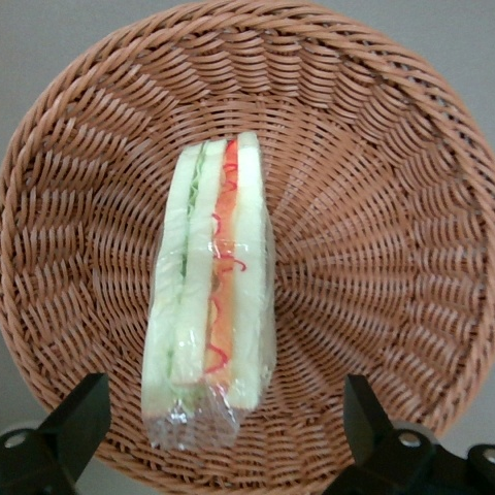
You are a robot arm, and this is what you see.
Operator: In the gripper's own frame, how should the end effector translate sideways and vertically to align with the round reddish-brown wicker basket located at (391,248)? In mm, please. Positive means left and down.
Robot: (-96, -40)
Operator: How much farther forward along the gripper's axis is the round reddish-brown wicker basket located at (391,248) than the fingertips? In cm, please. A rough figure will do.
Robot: 10
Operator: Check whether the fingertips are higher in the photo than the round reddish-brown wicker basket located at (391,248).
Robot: no
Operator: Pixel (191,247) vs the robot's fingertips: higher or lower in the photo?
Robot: higher
